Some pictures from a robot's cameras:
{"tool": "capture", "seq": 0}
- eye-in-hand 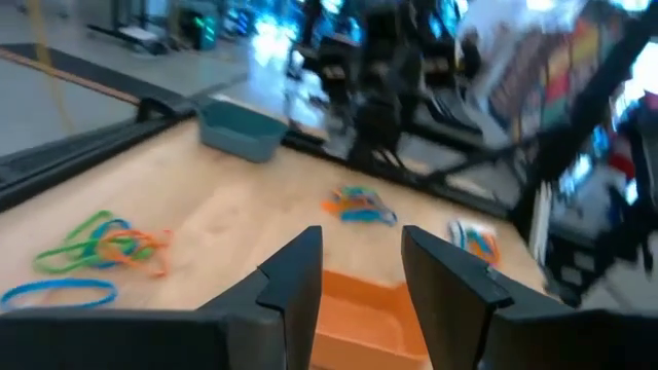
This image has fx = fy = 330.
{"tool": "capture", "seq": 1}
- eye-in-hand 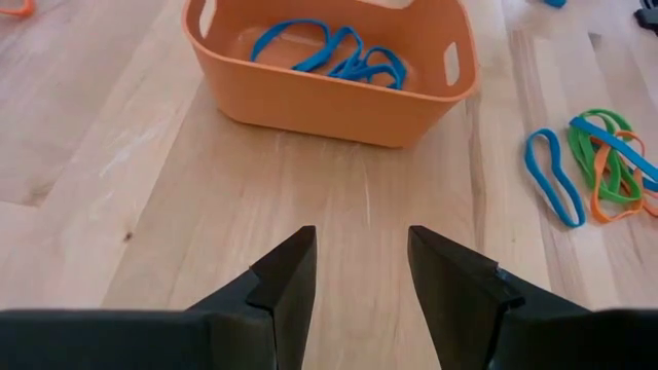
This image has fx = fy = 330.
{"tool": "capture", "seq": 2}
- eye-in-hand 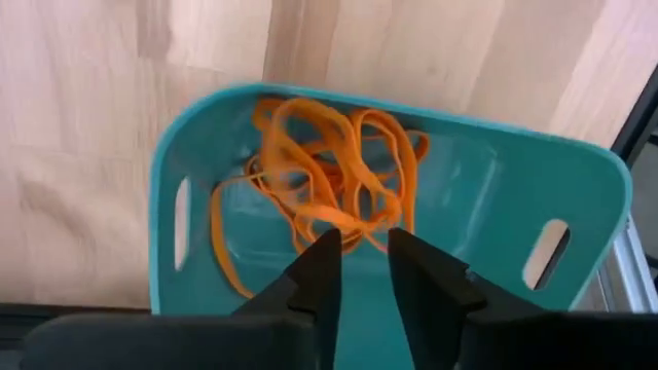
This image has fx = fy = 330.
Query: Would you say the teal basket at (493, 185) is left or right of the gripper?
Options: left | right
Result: right
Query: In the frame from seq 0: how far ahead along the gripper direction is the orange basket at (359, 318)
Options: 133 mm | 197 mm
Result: 197 mm
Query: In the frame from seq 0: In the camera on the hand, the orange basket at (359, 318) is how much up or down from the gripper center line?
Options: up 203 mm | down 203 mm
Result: down 203 mm
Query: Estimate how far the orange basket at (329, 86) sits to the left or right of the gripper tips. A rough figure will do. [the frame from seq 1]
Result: left 11 mm
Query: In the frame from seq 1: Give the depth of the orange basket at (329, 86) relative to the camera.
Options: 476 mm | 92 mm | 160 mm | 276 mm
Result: 160 mm
